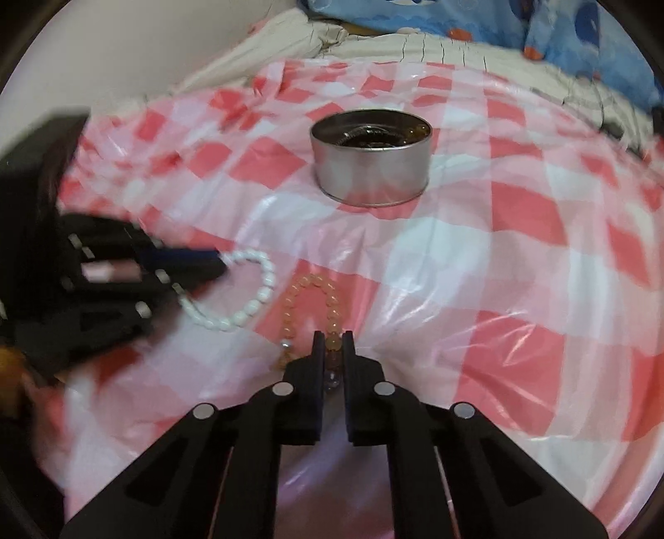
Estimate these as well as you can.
I want to know how far pixel (348, 70) is from the camera. Use millimetres. Number only.

386

I want to know how far pixel (382, 483) is from the camera. Use millimetres. Number only.

78

I want to know how far pixel (427, 266) is from the camera. Use millimetres. Number only.

132

